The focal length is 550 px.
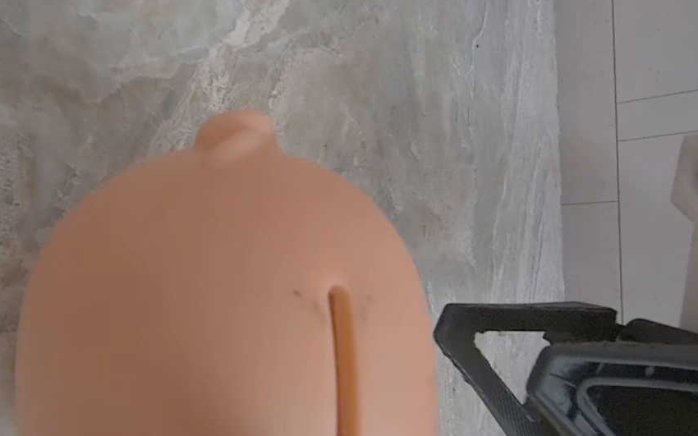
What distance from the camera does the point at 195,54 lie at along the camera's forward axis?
21.0 centimetres

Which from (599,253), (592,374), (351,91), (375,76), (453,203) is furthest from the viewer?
(599,253)

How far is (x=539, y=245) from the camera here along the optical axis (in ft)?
1.901

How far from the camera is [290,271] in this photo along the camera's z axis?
11.2 cm

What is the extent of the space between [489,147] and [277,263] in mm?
387

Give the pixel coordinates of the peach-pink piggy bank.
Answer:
(195, 337)

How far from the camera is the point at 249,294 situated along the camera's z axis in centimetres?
10.5

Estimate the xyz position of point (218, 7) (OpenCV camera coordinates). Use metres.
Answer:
(-0.054, -0.080, 0.221)

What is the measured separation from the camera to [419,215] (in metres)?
0.370

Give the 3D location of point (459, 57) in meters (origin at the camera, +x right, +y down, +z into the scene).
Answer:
(0.071, -0.106, 0.434)

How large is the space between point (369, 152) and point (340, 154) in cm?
3.1

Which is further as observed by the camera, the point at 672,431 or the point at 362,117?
the point at 362,117

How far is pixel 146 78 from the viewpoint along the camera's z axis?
188mm

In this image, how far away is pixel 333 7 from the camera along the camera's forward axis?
0.295 metres

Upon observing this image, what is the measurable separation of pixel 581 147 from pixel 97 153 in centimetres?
64.0

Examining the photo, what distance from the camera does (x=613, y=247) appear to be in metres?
0.708

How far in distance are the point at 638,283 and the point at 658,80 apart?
0.200 metres

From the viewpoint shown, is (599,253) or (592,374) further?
(599,253)
